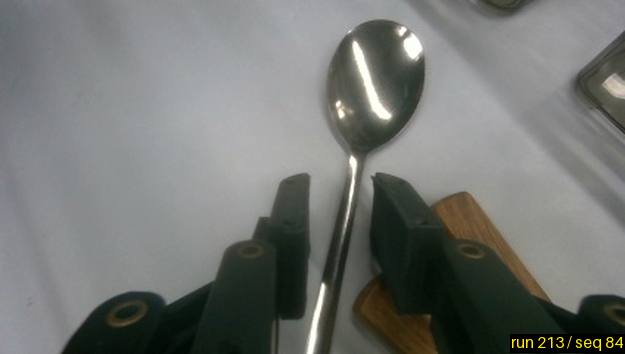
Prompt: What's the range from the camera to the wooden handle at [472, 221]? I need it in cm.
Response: 9.9 centimeters

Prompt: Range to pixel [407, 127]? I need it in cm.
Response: 12.3 centimeters

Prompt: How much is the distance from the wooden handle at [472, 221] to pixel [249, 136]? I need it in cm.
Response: 8.4 centimeters

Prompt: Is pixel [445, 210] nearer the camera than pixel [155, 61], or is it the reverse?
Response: pixel [445, 210]

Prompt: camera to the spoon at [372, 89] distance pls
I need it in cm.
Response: 11.8 centimeters

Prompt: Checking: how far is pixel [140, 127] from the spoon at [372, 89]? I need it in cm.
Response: 9.3 centimeters

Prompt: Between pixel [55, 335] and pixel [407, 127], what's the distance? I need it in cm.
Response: 14.2 centimeters

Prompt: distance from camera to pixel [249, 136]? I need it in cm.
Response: 12.5 centimeters

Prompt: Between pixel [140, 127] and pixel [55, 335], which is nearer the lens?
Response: pixel [55, 335]

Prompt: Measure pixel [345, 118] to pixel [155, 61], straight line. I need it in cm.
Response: 8.8 centimeters

